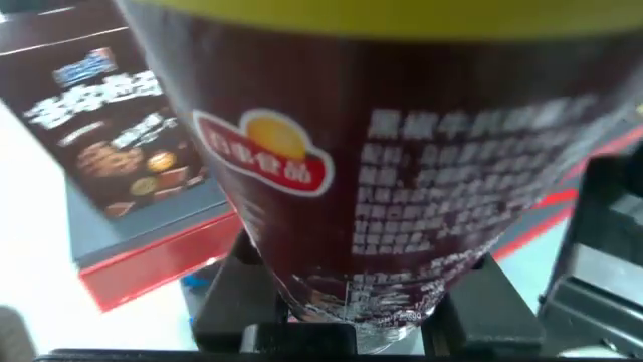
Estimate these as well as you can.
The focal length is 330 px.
Is the point at (109,156) more remote from the camera than the point at (221,247)? (Y/N) N
Camera-to-point at (183,199) range? about 26.1 centimetres
From the camera, how far is the point at (161,174)? about 23.7 centimetres
How far away from the viewer does the point at (140,203) sit? about 24.2 centimetres
What's the camera's distance to the point at (119,260)? about 22.6 centimetres
